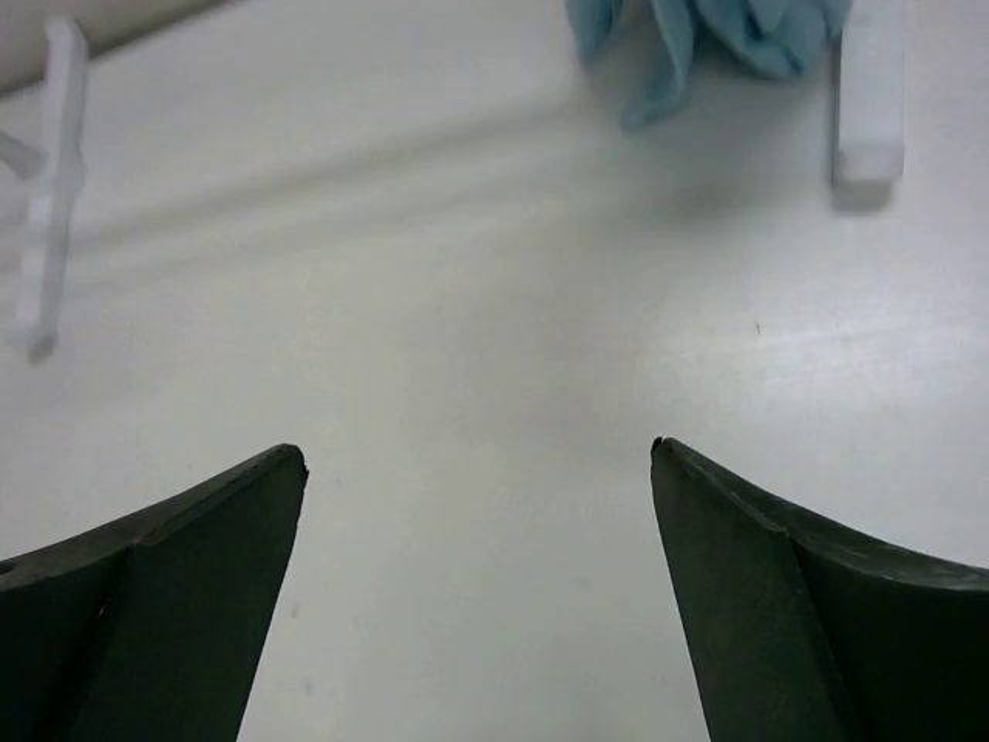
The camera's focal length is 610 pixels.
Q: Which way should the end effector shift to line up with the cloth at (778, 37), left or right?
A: right
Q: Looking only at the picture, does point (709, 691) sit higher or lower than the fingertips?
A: lower
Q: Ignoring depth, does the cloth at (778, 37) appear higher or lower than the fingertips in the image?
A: higher
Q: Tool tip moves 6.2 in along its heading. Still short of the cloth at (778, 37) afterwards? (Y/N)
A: Y
